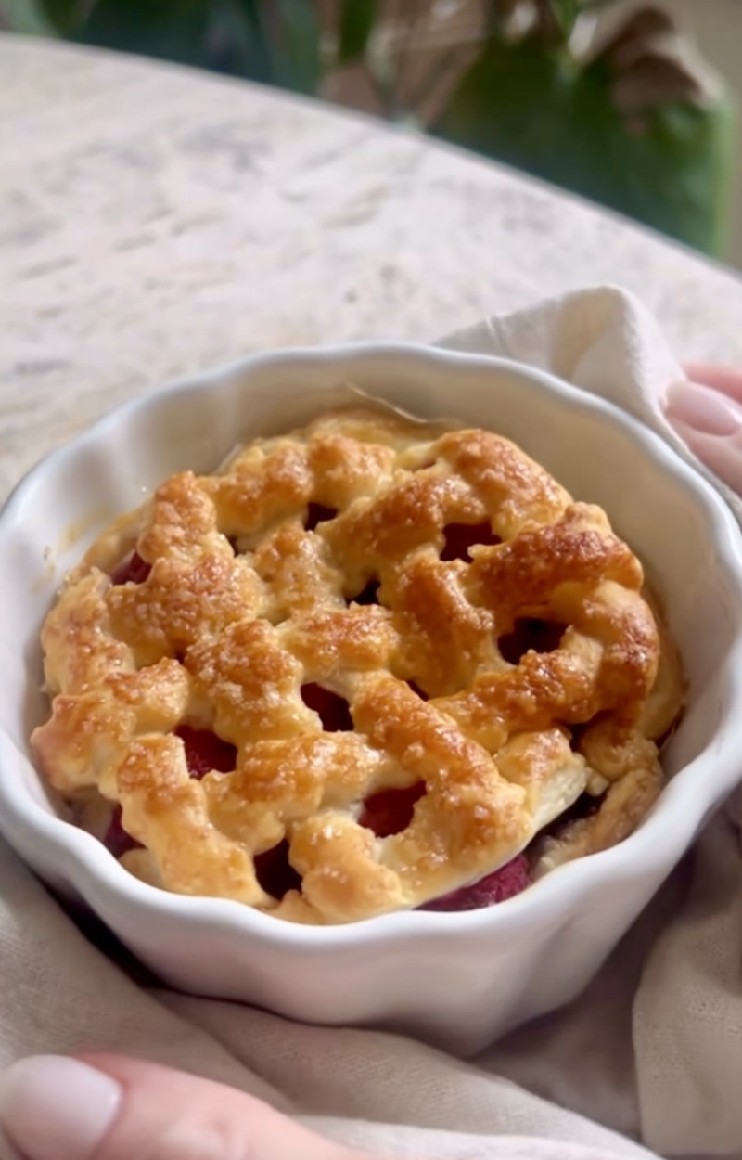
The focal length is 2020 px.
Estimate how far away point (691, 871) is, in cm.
41.0
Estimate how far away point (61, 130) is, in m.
0.634
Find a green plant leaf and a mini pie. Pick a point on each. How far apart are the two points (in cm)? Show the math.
Green plant leaf: pixel (598, 140), depth ≈ 80.7 cm
Mini pie: pixel (357, 676), depth ≈ 38.8 cm
Offset across the image ≈ 21.5 cm
Depth offset = 80.7 - 38.8 = 41.9 cm
Total distance = √(offset across the image² + depth offset²) = √(21.5² + 41.9²) = 47.1 cm
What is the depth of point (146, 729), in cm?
38.4
